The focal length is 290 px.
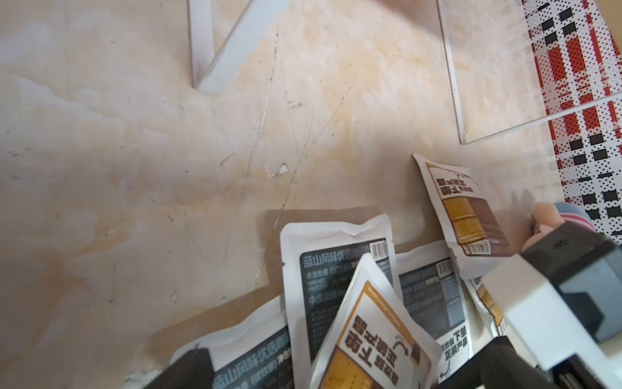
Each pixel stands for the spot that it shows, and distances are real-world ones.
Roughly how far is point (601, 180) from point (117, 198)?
772mm

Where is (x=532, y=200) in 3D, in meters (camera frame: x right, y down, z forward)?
(0.351, 0.008, 0.425)

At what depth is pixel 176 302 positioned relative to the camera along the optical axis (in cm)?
14.9

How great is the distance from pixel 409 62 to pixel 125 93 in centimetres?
25.2

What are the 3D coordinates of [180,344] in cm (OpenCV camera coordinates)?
(-6.0, 6.6, 14.7)

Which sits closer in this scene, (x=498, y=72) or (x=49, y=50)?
(x=49, y=50)

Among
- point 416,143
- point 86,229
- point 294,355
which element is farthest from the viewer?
point 416,143

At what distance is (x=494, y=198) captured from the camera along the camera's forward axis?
1.151 feet

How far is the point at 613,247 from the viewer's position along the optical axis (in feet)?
0.284

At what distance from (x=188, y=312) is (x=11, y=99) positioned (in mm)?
108

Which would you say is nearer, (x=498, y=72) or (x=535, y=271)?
(x=535, y=271)

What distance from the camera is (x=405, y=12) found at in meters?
0.307

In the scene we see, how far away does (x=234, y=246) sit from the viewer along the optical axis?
0.552 ft

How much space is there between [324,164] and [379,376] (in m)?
0.129

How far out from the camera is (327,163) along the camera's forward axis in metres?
0.214

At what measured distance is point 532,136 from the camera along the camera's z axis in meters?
0.475

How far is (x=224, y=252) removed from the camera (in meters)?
0.165
